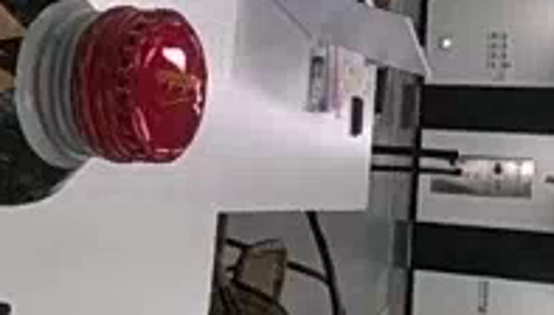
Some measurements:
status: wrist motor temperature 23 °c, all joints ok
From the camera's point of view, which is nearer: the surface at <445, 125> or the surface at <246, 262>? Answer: Measured from the camera, the closer of the surface at <445, 125> and the surface at <246, 262> is the surface at <246, 262>.
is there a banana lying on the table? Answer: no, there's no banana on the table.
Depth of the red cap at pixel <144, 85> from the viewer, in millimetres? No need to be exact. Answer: The range from the camera to the red cap at pixel <144, 85> is 136 mm.
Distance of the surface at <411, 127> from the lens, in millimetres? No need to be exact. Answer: The z-distance from the camera to the surface at <411, 127> is 8621 mm.
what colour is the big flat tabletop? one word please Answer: white
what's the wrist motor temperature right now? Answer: 23 °c
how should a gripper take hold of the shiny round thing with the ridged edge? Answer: gently, around its ridged sides
